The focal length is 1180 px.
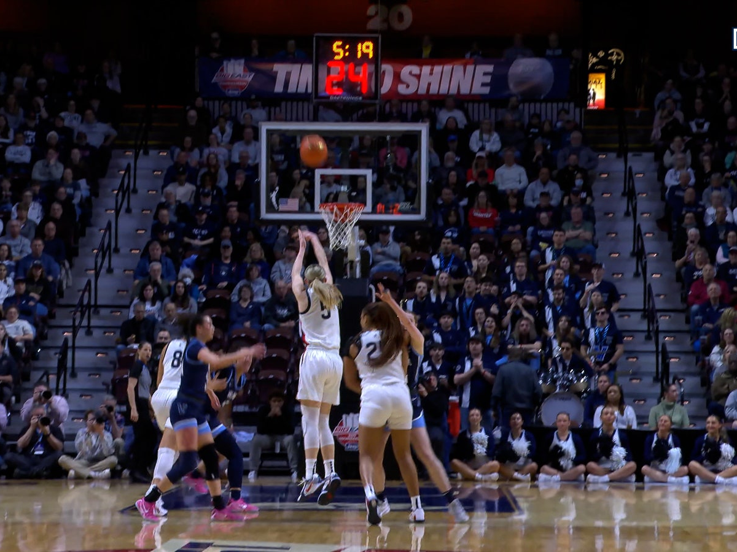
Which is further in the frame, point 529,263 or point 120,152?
point 120,152

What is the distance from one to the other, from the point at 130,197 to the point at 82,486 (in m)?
8.45

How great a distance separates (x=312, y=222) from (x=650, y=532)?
6.80 metres

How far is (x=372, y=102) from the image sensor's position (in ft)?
51.6

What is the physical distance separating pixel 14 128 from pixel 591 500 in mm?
13842

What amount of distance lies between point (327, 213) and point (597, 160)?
28.9 ft

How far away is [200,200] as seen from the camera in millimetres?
20074

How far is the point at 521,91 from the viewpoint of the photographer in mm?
23083

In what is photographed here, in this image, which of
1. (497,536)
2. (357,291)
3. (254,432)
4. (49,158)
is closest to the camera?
(497,536)

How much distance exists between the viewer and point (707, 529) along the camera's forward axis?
10.7 m

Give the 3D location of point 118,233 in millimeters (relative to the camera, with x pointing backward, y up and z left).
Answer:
(-21102, 755, 4476)

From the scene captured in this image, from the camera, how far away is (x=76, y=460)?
1550 cm

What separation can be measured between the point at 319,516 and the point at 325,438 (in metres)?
0.80

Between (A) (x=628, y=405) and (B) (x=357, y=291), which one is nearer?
(B) (x=357, y=291)

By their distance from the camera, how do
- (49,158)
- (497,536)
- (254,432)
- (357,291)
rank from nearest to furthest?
1. (497,536)
2. (357,291)
3. (254,432)
4. (49,158)

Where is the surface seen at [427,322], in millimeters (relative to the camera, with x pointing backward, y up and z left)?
(-17189, -677, -865)

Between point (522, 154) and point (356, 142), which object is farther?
point (522, 154)

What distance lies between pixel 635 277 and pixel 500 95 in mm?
5104

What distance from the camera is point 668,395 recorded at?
16.0 m

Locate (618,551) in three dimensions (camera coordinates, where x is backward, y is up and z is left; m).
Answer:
(-9.34, -2.18, -1.98)

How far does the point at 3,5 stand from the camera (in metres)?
26.2

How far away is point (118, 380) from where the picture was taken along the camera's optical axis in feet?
54.7

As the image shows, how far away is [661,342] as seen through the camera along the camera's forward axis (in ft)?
60.9
